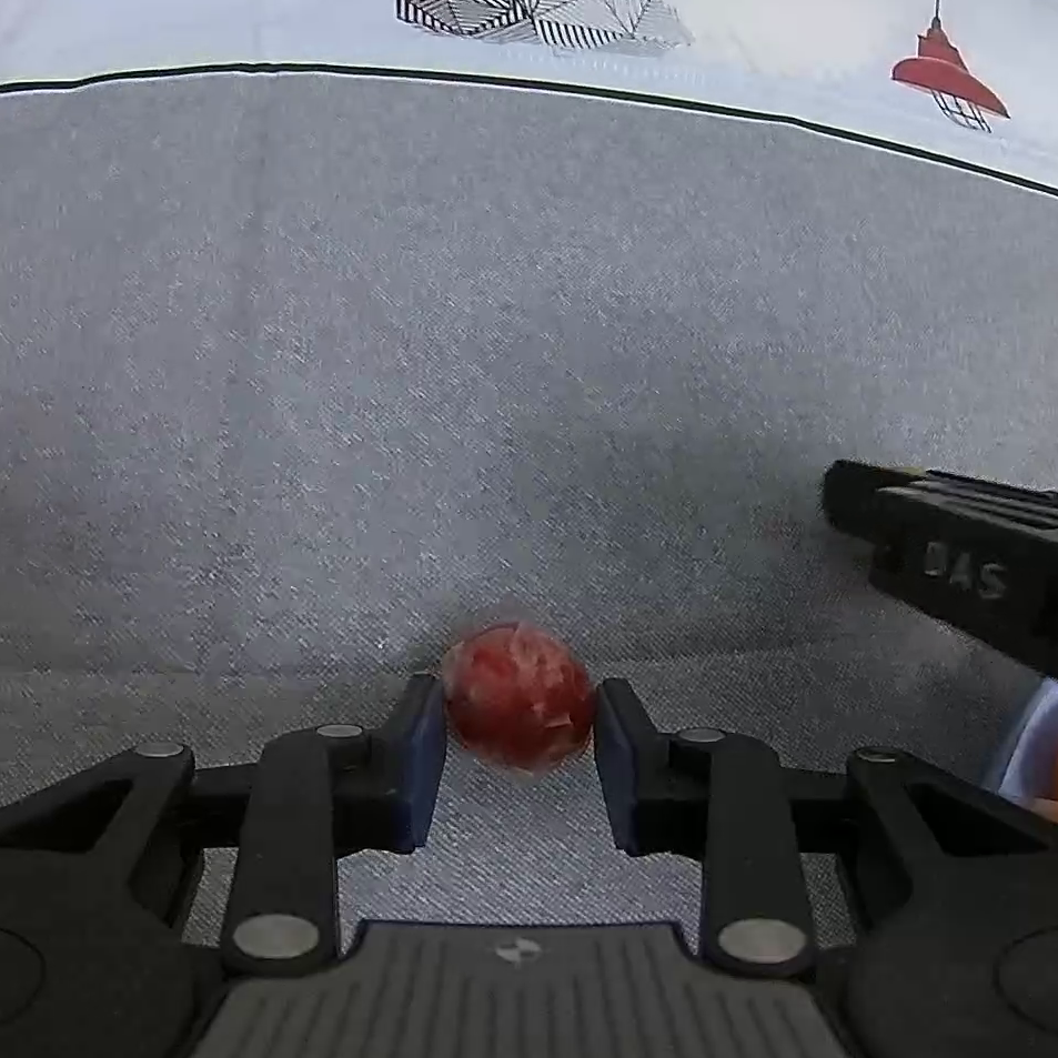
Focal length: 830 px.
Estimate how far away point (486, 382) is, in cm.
22.1
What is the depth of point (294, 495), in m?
0.20
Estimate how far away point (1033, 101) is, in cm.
36.5
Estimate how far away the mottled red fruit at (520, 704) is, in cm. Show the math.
True span ≈ 2.9 cm
Endpoints: (513, 621), (526, 771)
Apparent span = √((526 − 513)² + (771 − 621)²) = 151 px
Distance from the camera = focal length × true span / apparent span = 830 × 2.9 / 151 = 15.9 cm
